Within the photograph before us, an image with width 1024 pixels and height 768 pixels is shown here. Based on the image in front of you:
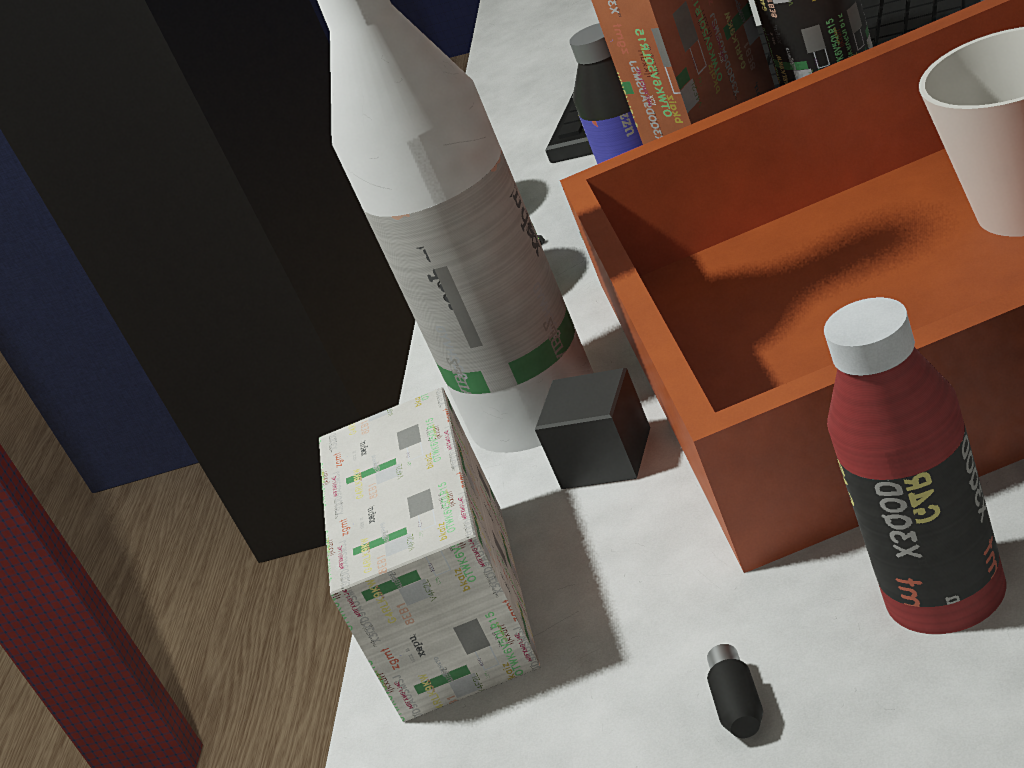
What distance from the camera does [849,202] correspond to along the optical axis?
2.965 ft

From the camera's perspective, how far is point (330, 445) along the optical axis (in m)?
0.738

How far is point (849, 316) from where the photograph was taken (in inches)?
22.19

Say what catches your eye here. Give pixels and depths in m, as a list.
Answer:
- box (422, 557): 0.637 m
- block (593, 429): 0.750 m

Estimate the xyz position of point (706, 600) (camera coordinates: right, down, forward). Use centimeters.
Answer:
(8.5, 9.4, 67.2)

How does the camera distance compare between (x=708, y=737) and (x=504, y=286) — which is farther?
(x=504, y=286)

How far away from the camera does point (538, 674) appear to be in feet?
2.208

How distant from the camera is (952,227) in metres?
0.840

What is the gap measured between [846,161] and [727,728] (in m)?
0.425

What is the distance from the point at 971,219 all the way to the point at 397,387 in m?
1.800

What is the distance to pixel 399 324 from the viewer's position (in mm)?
2690

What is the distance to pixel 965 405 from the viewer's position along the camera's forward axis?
654 mm

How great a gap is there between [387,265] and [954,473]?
2.196 m

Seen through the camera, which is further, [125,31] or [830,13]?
[125,31]

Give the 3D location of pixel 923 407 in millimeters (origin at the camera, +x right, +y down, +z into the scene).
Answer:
(148, 8, 557)

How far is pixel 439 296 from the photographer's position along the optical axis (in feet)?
2.536

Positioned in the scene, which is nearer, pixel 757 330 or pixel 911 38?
pixel 757 330

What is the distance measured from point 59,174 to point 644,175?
4.821 ft
